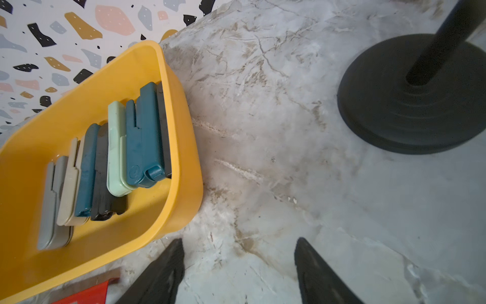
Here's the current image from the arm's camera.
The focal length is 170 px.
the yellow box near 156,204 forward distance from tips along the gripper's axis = 4 in
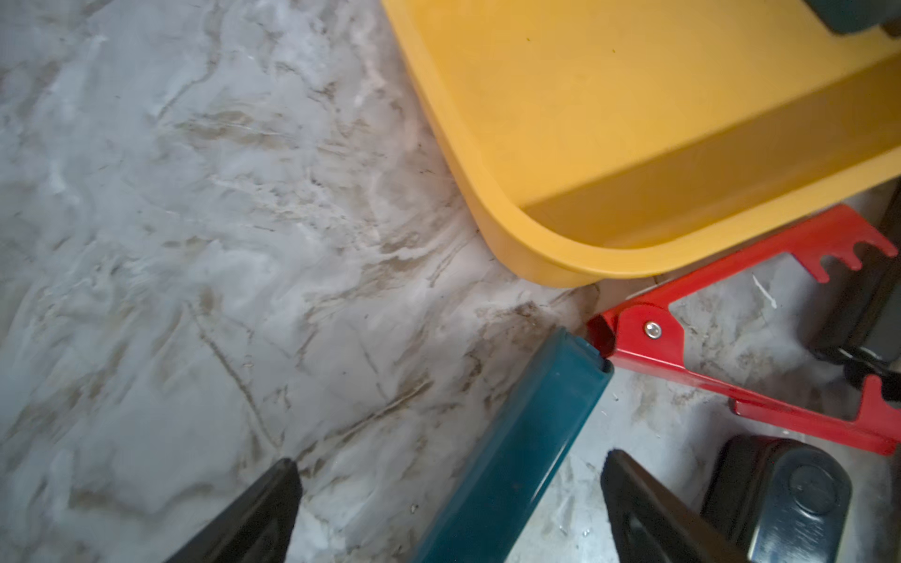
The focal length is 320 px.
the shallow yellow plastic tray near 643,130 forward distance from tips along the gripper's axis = 5 in
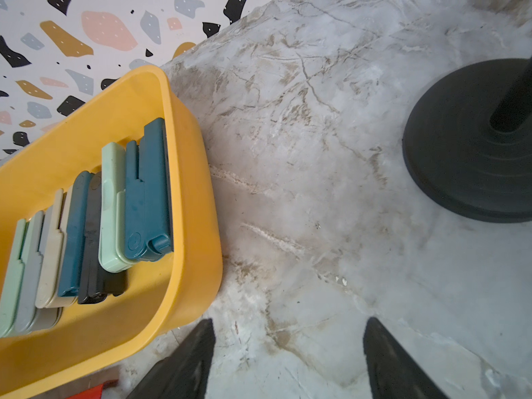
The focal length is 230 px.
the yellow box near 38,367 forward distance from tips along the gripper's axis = 3 in
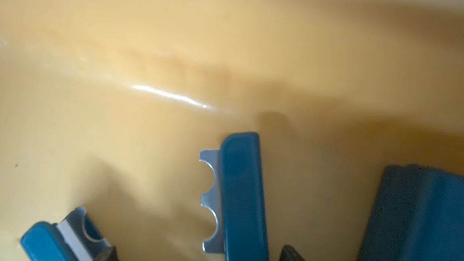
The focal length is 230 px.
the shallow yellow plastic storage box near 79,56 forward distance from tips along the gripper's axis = 2 in
